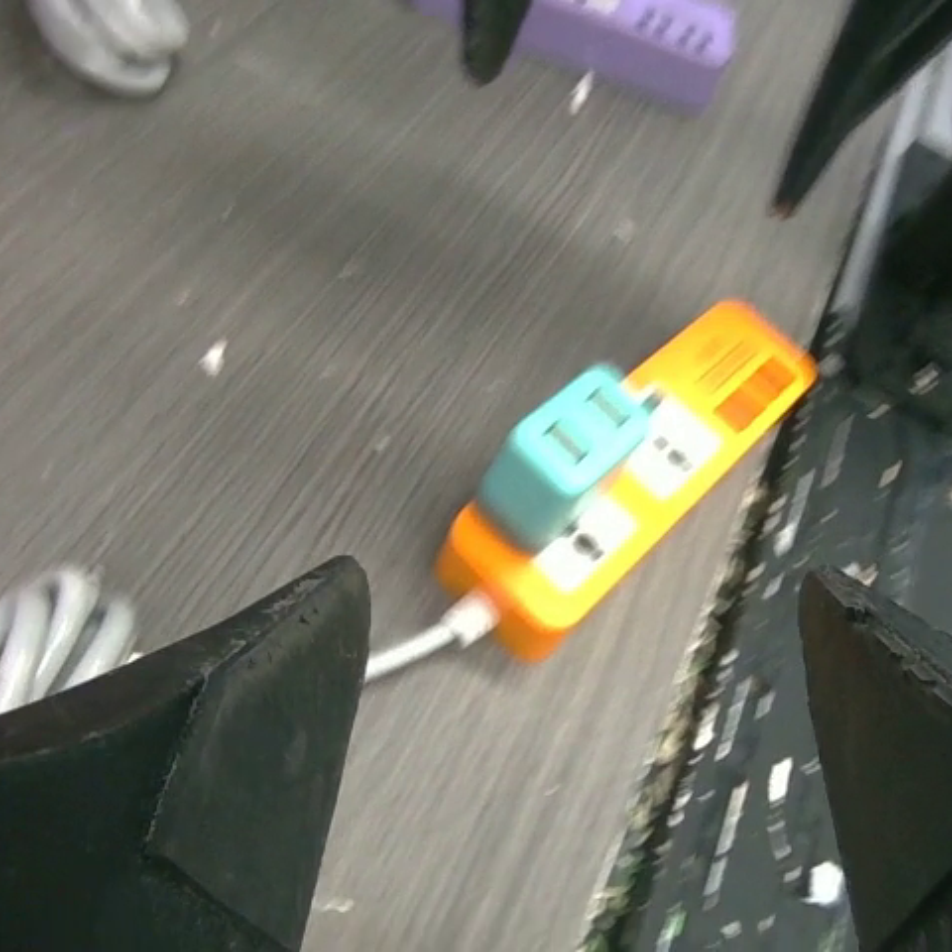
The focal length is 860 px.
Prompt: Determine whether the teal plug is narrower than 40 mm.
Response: yes

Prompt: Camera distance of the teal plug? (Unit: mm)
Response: approximately 227 mm

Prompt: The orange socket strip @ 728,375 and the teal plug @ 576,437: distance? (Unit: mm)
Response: approximately 108 mm

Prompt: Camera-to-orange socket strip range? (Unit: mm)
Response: approximately 317 mm

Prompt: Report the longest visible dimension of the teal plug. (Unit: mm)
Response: approximately 54 mm

